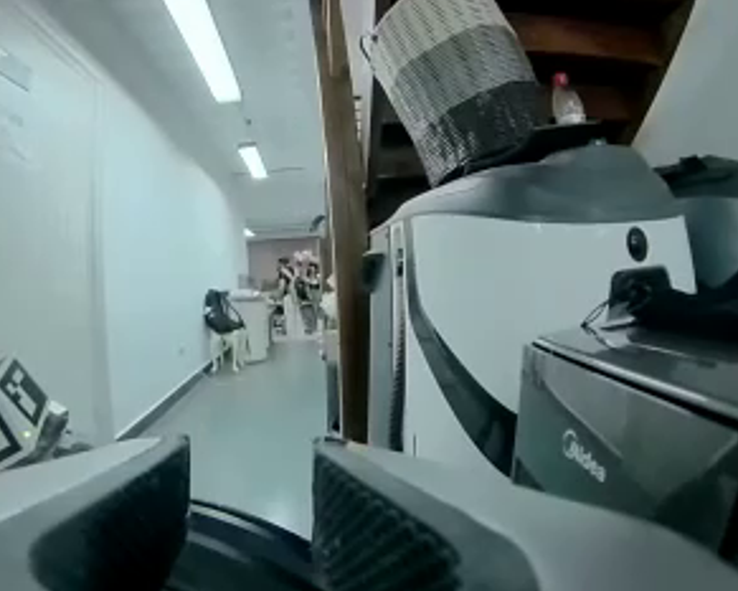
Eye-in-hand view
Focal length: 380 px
I'd like the distance from the camera to the spot at pixel x=305, y=49. Give it in feet.
7.5
how far is the spot at pixel x=242, y=214 from the spot at pixel x=34, y=148 in real life
Give it in feet.
9.2
The spot at pixel x=69, y=232 from the spot at pixel x=455, y=457, distance? Give it in feet.
5.7
I want to know how far the spot at pixel x=589, y=336 is from the spot at pixel x=62, y=209. Give it in feet.
6.1
Which object has the greater depth, the spot at pixel x=34, y=148 or the spot at pixel x=62, y=209?
spot at pixel x=62, y=209
Estimate depth: the spot at pixel x=589, y=336. Give it in feet.
1.0
Depth of the spot at pixel x=69, y=232 from the viewer? Give it in feet.
4.5
Distance of the spot at pixel x=455, y=457 from the lens? Give it in feet.
2.1
